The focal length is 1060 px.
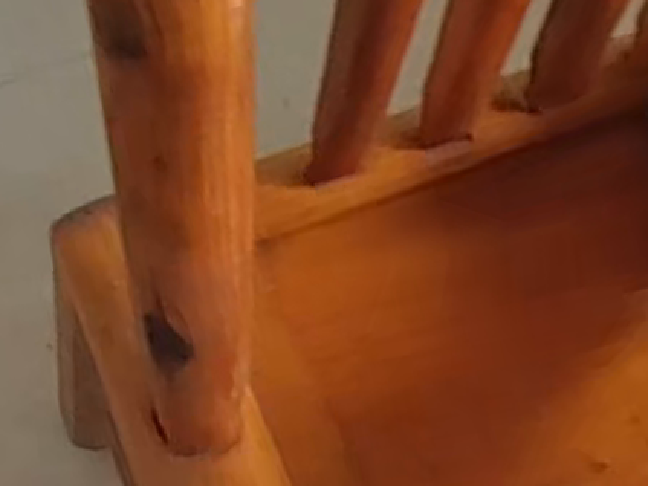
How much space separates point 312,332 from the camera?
0.421 meters

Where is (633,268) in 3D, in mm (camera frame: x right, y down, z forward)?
(120, 11, 464)

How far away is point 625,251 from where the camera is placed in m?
0.464

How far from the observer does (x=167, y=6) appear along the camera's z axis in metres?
0.238

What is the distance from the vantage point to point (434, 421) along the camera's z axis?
420mm

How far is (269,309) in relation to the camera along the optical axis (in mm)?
420

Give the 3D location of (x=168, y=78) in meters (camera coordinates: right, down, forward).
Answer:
(-0.037, -0.039, 0.251)

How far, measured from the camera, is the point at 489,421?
16.68 inches

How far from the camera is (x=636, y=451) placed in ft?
1.416

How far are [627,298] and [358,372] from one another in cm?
11.5

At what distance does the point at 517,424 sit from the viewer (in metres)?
0.425

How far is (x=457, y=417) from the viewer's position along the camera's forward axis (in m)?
0.421

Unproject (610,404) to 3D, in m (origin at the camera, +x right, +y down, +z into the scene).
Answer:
(0.105, 0.062, 0.436)
